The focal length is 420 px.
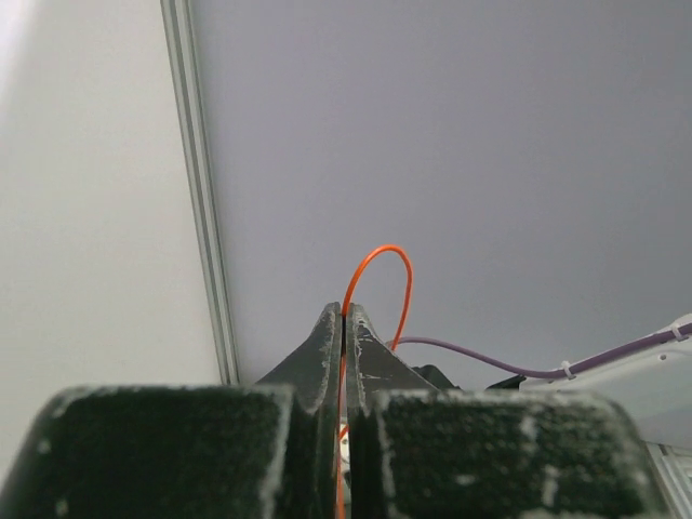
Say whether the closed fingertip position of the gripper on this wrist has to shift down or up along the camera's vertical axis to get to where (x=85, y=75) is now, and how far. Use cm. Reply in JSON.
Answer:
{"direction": "up", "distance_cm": 23.4}

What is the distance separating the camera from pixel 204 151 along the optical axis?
69.2 centimetres

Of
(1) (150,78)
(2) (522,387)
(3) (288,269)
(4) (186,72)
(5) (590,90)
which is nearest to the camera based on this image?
(2) (522,387)

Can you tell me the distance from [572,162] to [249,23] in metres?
0.499

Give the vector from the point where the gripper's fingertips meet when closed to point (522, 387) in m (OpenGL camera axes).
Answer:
(0.183, -0.113, -0.291)

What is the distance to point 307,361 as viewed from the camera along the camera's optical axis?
9.3 centimetres

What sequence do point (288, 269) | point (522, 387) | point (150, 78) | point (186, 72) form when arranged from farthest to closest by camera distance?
point (288, 269)
point (186, 72)
point (150, 78)
point (522, 387)

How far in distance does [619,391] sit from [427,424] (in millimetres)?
419

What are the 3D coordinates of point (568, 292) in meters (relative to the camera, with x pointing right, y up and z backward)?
(0.339, -0.046, -0.652)

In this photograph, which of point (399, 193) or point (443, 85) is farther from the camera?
point (399, 193)

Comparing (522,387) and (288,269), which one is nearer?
(522,387)

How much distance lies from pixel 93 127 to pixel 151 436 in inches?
22.64

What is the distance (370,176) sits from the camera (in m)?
0.652

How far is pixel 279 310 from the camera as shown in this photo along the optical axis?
0.794 metres

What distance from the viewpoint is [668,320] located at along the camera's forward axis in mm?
636

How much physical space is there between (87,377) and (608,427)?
60.7cm

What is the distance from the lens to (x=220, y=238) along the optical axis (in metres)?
0.759

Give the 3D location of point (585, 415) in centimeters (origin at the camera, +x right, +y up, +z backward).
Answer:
(1.9, -1.2, -3.3)

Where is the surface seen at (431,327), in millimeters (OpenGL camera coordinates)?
(143, -112, -733)

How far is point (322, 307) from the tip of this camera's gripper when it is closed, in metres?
0.625

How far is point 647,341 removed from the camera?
0.361 meters

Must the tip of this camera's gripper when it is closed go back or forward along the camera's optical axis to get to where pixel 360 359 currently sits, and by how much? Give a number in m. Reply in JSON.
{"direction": "back", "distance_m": 0.055}

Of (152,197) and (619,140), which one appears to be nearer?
(619,140)

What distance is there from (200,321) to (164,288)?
13.3 centimetres

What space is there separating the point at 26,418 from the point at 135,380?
16.7 cm

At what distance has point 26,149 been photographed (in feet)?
1.372

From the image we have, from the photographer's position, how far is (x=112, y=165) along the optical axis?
53.2 centimetres
